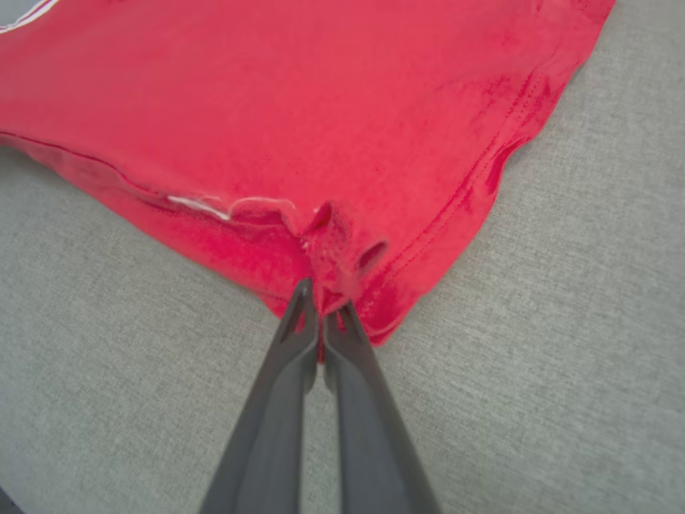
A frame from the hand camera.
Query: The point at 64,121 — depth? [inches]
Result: 8.0
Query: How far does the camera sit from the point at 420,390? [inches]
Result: 5.8
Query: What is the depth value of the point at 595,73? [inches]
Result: 7.8
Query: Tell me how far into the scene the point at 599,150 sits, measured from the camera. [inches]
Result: 7.0
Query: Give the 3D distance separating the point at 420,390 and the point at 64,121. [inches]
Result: 10.2
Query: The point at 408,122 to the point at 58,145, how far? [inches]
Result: 8.1
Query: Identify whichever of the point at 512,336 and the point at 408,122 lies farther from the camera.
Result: point at 408,122
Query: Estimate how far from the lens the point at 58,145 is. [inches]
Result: 7.5
